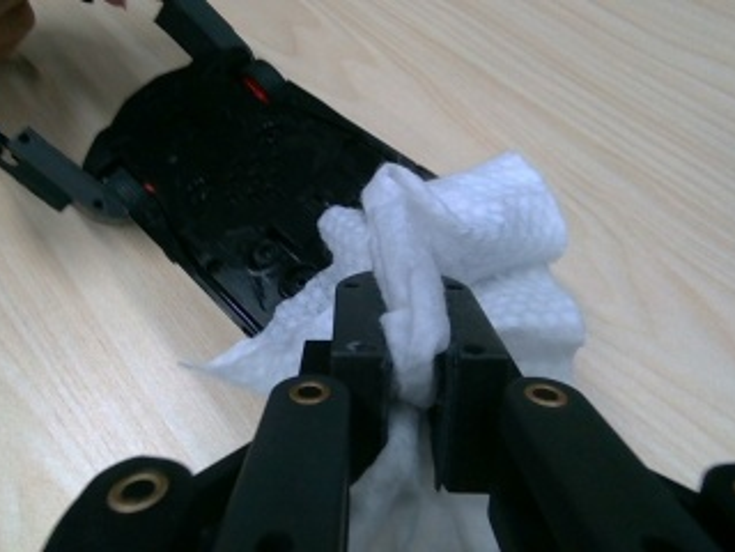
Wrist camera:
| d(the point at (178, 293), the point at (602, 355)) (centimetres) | 13.4 |
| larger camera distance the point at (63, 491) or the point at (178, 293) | point at (178, 293) |
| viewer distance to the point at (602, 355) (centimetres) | 15.2 |
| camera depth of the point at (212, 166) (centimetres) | 15.3 |
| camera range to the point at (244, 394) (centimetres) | 14.4 |
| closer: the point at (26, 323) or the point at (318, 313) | point at (318, 313) |
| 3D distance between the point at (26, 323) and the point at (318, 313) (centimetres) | 11.0 |
